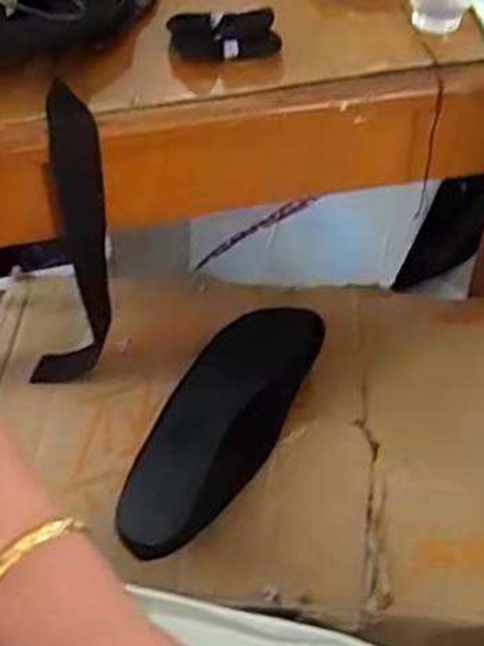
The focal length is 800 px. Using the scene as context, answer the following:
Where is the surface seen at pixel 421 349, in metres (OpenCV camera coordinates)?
(0.165, 0.024, 0.727)

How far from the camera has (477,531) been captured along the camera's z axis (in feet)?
2.049

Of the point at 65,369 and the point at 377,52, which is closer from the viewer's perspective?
the point at 377,52

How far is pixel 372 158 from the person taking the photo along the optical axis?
591 mm

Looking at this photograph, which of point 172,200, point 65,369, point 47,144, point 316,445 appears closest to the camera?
point 47,144

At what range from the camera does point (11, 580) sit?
12.66 inches

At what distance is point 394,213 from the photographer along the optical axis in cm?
102.4

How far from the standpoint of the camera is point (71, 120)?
50.5 cm

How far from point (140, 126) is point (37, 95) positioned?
0.071m

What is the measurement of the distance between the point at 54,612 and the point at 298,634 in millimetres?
198

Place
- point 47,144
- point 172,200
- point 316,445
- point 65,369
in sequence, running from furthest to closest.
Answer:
point 65,369 → point 316,445 → point 172,200 → point 47,144

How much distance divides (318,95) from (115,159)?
0.146 m

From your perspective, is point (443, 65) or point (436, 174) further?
point (436, 174)

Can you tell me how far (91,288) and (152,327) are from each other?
0.128 meters

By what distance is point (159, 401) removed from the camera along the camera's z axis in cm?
69.9

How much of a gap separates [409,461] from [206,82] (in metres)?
0.345

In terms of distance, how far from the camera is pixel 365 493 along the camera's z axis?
0.649m

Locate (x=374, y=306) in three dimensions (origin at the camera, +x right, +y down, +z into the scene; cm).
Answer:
(12.9, -1.6, 76.5)

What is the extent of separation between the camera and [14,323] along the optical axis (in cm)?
79.7

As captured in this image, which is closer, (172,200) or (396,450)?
(172,200)

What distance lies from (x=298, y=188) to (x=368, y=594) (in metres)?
0.314

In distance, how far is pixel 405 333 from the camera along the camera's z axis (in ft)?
2.424
